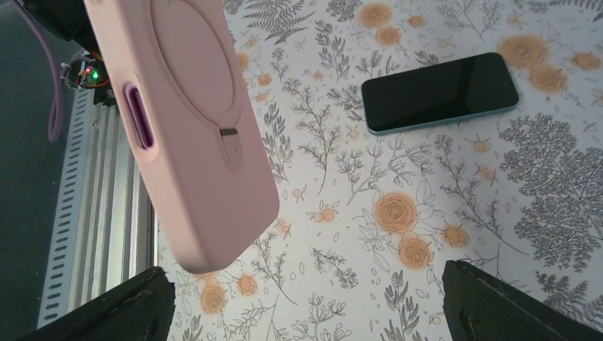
**In a top-bottom mirrored copy of this photo, which side shows the black phone seen at (461, 89), left or right?
A: left B: right**
B

**If the black phone seen at (461, 89) were nudged toward the picture's centre line, which way would it travel, right or left?
A: left B: right**
A

